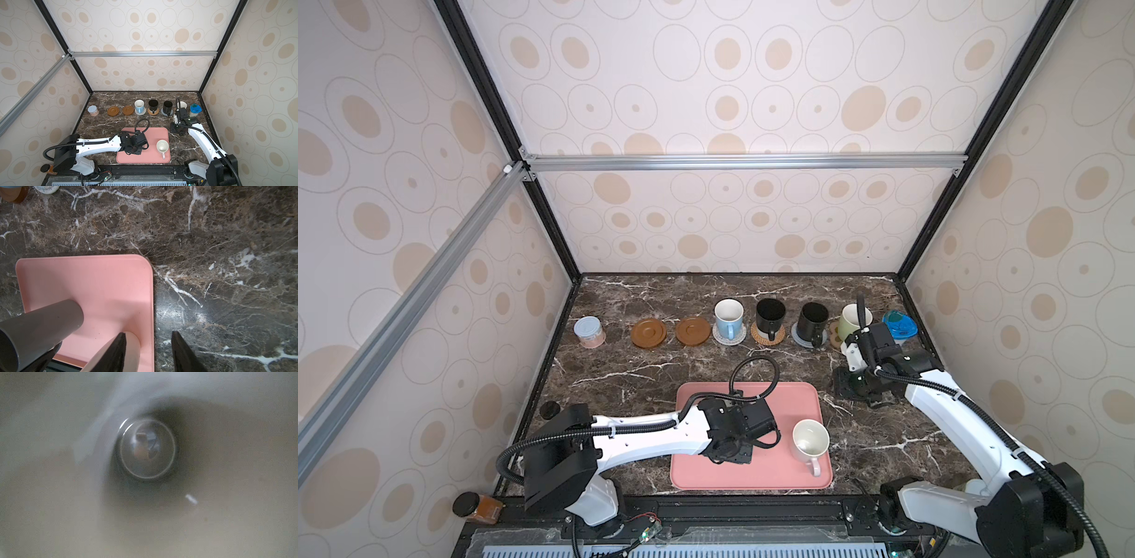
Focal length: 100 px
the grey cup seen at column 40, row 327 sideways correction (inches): 7.0 left
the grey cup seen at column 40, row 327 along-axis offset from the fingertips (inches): 2.4
